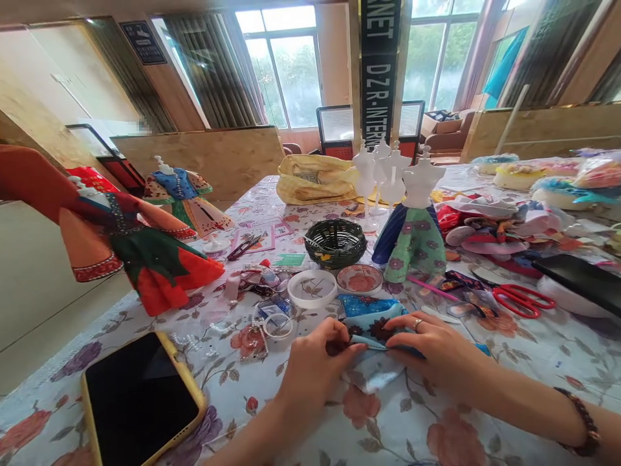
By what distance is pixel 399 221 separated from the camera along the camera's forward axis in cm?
32.1

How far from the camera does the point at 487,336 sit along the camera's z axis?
23.5 centimetres

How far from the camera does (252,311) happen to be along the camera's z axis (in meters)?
0.346

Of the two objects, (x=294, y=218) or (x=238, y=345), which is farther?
(x=294, y=218)

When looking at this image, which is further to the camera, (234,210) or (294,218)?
(234,210)

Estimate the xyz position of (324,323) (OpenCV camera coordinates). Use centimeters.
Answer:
(1.8, 14.3, 24.4)

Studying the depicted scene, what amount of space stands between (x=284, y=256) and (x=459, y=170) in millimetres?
1005

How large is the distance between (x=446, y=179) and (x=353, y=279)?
77.7 centimetres

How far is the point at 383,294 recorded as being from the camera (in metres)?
0.327

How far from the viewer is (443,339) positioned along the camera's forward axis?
0.589 ft

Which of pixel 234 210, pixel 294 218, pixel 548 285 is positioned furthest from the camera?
pixel 234 210

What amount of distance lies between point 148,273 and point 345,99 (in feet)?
13.804

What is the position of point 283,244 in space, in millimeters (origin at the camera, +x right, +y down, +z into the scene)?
(-65, 38, 525)

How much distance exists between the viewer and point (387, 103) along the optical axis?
185.4 centimetres

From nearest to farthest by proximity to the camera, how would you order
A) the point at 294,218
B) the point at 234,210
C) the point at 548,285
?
the point at 548,285, the point at 294,218, the point at 234,210

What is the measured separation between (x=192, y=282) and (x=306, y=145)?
418.2 cm

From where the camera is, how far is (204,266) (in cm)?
40.6

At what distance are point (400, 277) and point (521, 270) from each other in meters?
0.233

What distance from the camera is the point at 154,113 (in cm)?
232.1

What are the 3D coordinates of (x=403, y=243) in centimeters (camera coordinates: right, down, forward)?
(14.5, 2.2, 30.2)

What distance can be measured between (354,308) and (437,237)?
0.193m

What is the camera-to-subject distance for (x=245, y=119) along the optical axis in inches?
91.42
